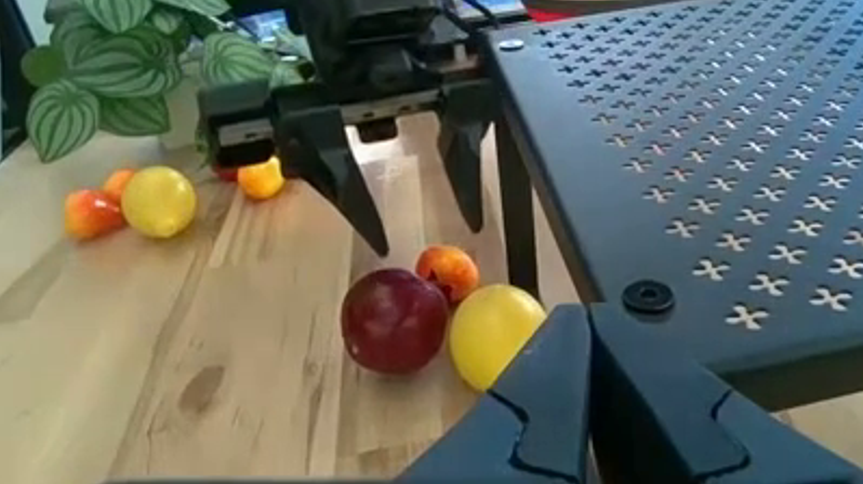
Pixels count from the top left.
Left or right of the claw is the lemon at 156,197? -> Left
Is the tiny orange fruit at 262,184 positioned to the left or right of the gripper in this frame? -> Left
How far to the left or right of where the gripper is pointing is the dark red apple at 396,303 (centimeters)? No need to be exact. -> Left 7 centimeters
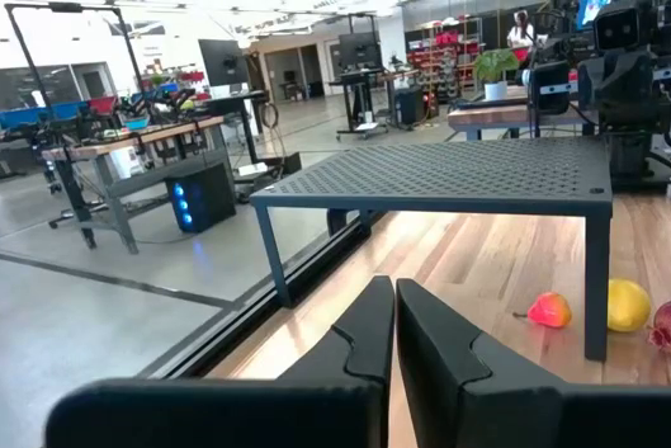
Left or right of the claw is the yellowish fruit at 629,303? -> Right
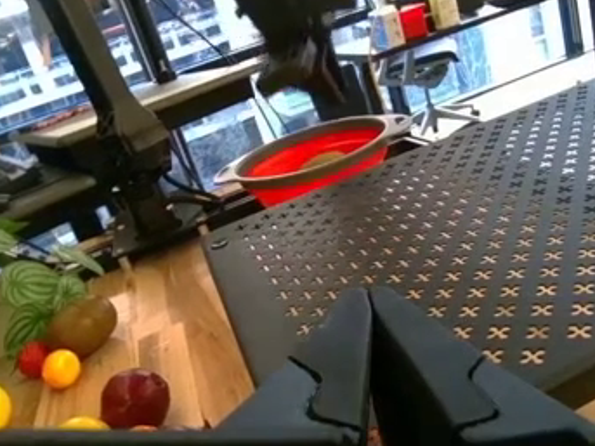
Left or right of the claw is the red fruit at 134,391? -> Left
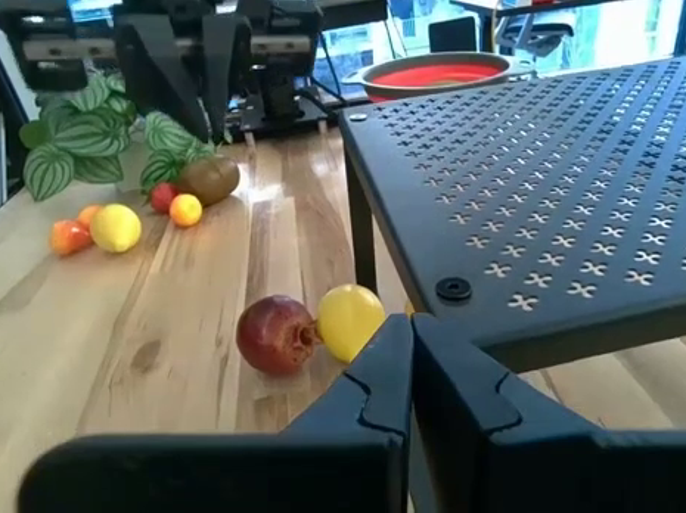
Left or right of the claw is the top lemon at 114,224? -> Left
